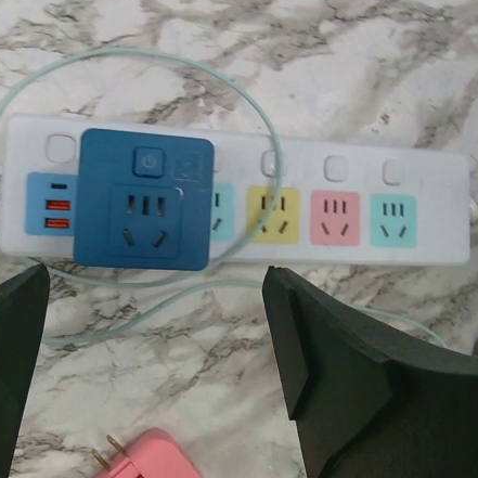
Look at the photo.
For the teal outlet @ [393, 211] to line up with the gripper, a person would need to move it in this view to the left.
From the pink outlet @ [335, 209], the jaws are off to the left as seen in the photo.
